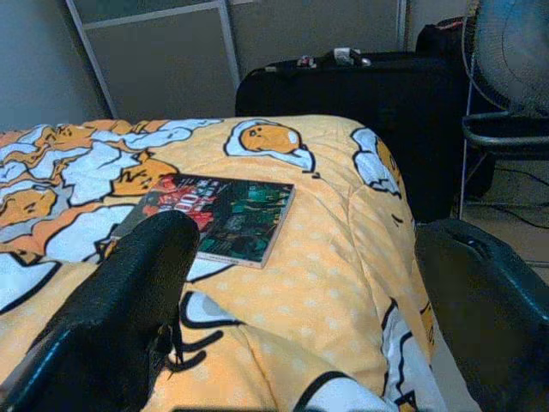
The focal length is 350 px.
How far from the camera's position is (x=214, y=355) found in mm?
241

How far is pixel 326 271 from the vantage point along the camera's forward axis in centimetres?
35.9

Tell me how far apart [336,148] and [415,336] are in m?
0.307

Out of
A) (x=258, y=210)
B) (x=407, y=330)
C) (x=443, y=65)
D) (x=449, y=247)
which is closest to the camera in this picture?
(x=449, y=247)

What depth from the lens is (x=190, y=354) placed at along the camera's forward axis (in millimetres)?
242

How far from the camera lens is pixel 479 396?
0.235 feet

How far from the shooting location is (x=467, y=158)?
3.406ft

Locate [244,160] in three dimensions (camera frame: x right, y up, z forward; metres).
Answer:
(-0.050, 0.069, 0.543)

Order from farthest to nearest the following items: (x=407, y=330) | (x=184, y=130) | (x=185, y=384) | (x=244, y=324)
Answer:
(x=184, y=130)
(x=407, y=330)
(x=244, y=324)
(x=185, y=384)

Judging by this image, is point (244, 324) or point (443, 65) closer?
point (244, 324)

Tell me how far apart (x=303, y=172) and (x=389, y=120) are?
0.609 m

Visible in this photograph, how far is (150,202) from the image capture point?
476 mm

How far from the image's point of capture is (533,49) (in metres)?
0.797

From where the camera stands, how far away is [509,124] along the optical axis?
0.971 m

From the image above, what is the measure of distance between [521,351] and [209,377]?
0.695 ft

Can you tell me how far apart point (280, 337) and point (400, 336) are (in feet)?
0.511

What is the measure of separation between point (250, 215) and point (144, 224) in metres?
0.345

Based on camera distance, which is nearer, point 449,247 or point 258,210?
point 449,247

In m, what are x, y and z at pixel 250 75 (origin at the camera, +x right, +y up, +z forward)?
(-0.084, 0.419, 1.123)

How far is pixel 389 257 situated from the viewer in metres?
0.434

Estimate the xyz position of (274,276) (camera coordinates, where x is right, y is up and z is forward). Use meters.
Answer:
(-0.002, -0.072, 0.356)

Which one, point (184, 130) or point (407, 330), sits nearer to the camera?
point (407, 330)

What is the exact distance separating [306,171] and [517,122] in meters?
0.815
